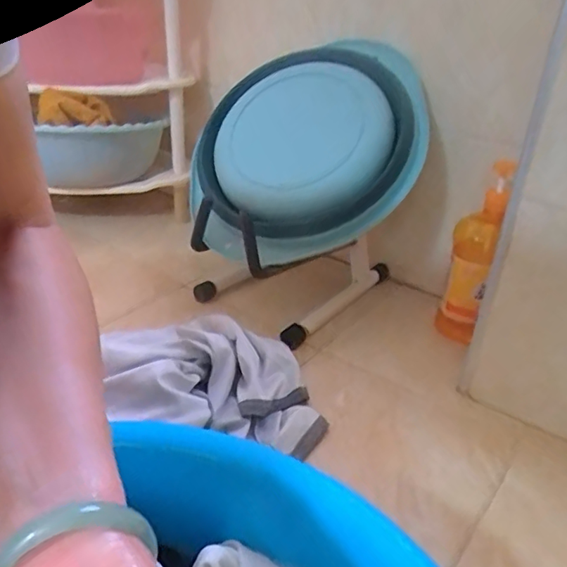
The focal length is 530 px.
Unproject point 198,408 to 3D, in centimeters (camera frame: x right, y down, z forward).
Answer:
(-9.7, 14.1, 60.4)

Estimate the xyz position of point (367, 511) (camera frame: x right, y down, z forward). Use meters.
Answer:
(0.057, 0.155, 0.363)

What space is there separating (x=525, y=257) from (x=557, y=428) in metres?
0.224

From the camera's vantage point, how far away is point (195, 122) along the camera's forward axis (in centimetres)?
115.2

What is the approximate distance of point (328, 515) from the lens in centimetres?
37.2

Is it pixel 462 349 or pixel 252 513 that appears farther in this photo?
pixel 462 349

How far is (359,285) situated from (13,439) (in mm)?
748

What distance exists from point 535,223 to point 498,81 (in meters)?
0.233

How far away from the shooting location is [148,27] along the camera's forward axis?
104.1 centimetres

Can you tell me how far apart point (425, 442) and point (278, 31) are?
74.2cm

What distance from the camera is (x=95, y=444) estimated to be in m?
0.260

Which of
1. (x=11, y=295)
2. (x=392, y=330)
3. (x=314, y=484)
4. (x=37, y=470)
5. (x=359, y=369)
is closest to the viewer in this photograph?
(x=37, y=470)

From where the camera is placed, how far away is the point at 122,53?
107.5cm

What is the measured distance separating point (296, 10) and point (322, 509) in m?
0.834

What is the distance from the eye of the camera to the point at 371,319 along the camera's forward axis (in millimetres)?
893

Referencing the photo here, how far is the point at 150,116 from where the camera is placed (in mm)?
1078

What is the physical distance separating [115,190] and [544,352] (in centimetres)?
83.2

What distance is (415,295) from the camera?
37.97 inches

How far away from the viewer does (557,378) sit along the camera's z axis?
2.135ft

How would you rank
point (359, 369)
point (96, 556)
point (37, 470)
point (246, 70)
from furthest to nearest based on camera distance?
point (246, 70) > point (359, 369) > point (37, 470) > point (96, 556)

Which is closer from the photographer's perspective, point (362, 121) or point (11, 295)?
point (11, 295)

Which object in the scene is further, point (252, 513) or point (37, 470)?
point (252, 513)

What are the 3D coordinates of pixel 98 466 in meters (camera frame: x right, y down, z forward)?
(-0.087, 0.086, 0.252)
